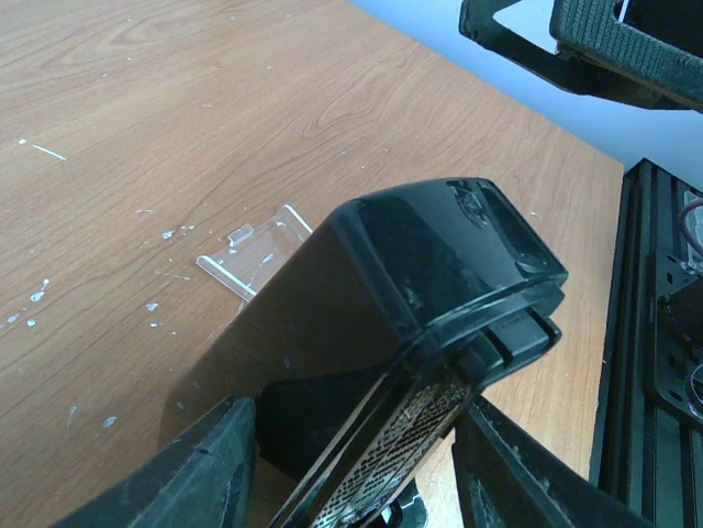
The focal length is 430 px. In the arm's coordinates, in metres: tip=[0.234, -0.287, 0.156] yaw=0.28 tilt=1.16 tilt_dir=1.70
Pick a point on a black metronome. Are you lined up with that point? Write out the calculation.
Black metronome: at (416, 286)
Where the gripper would land, going straight down: (354, 422)
Error right in the image ≈ -0.006 m (measured parallel to the ground, though from here the point appears right of the landing spot)
Error up in the image ≈ 0.002 m
Image right, in the arm's axes = (cos(yaw), sin(yaw)) = (cos(0.28), sin(0.28)) = (0.961, 0.276)
Image up, in the arm's axes = (-sin(yaw), cos(yaw)) = (-0.276, 0.961)
Move = error right * image right + error up * image up = -0.006 * (0.961, 0.276) + 0.002 * (-0.276, 0.961) = (-0.006, 0.000) m
Goal = tip + move = (0.234, -0.287) + (-0.006, 0.000) = (0.228, -0.287) m
Distance to move = sqrt((-0.006)^2 + 0.000^2) = 0.006 m
Lined up (within 0.02 m)? 0.006 < 0.02, so yes
